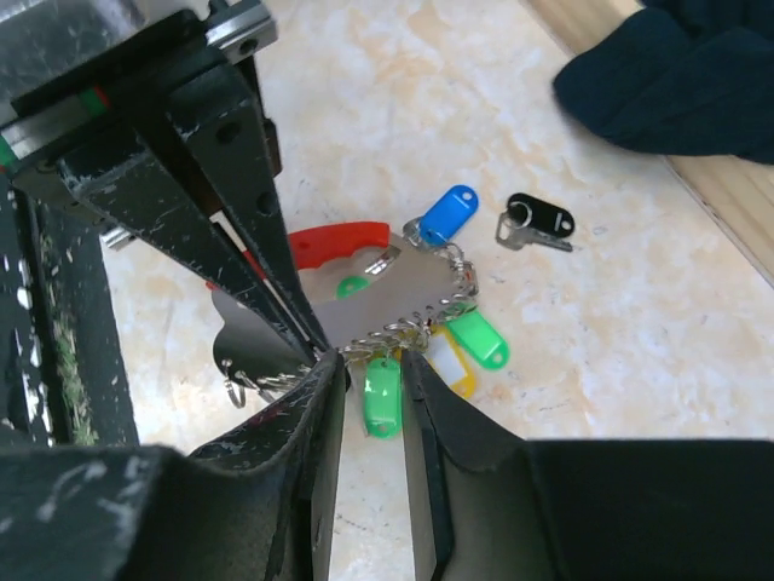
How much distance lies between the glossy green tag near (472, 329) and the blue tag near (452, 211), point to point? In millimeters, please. 76 mm
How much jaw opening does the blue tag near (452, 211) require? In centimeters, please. 2.2 cm
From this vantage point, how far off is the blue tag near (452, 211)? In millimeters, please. 302 mm
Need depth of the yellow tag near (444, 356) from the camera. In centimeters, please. 28.9 cm
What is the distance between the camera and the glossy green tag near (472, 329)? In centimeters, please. 29.0 cm
